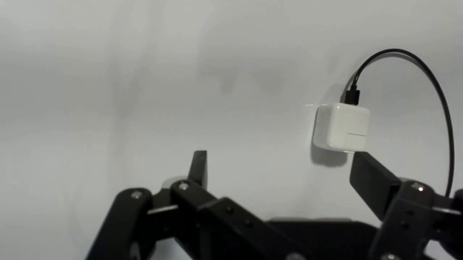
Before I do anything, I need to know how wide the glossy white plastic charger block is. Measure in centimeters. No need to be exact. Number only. 5
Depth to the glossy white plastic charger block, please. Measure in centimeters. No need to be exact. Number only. 25
